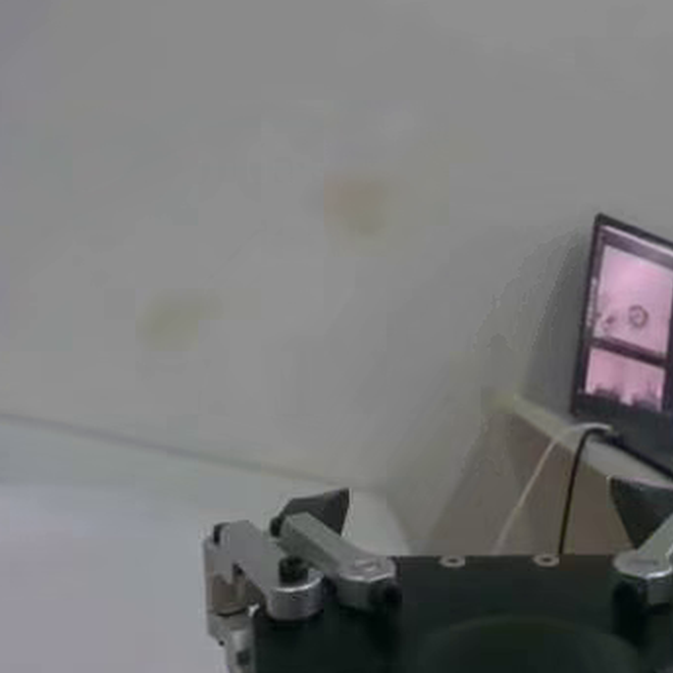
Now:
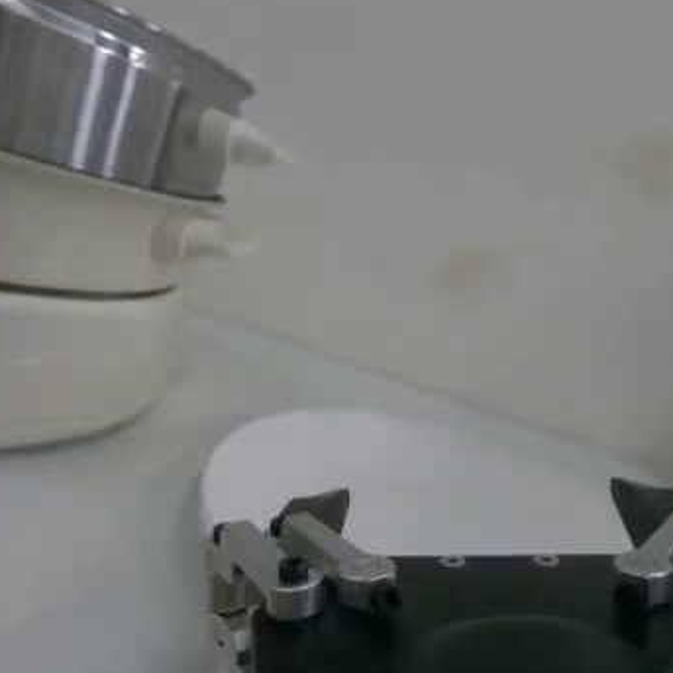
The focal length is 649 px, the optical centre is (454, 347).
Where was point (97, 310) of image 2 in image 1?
out of view
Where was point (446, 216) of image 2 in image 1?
[147, 263]
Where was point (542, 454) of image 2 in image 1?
[261, 497]
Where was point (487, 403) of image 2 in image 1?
[212, 450]
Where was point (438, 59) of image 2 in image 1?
[121, 103]
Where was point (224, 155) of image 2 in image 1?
out of view
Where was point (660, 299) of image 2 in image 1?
[380, 331]
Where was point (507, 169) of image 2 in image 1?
[208, 213]
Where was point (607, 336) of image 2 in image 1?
[331, 371]
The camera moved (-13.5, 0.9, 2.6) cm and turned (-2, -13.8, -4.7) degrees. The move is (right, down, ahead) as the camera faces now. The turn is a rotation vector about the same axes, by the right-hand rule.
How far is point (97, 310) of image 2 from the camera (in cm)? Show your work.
In image 1: out of view, so can't triangulate
Depth by eye ≈ 33.4 cm
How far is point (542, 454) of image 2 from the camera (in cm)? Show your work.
In image 1: (261, 497)
Lens distortion: small
With the camera's turn undone = (261, 497) rotated by (2, 13.8, 4.7) degrees = (413, 458)
Shift in x = 413 - 542 = -129 px
Pixels from centre = 413 - 454 = -41 px
Depth = (focal length * move right - pixels from centre * move ahead) / shift = (649 * (-13.5) - (-41) * 2.6) / (-129) = (-8761.5 - (-106.6)) / (-129) = -8654.9 / (-129) = 67.1 cm
